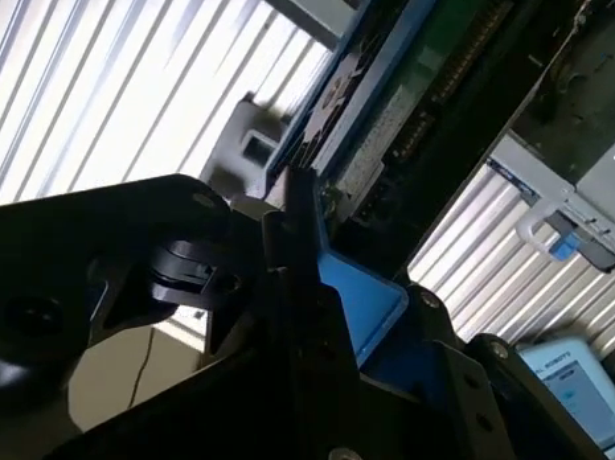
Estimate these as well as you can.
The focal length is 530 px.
**Farther one, the spot at 339,354 or the disk at 404,85?
A) the disk at 404,85
B) the spot at 339,354**
A

**how far away is the spot at 365,171 from the camera in this shot
A) 15 cm
B) 9 cm**
A

**Judging from the image, how far is the spot at 365,171 from the spot at 339,354?
A) 34 cm
B) 16 cm
C) 3 cm
D) 7 cm**
D

**What distance is the spot at 86,290 from the camera at?
A) 11 cm
B) 8 cm**
B

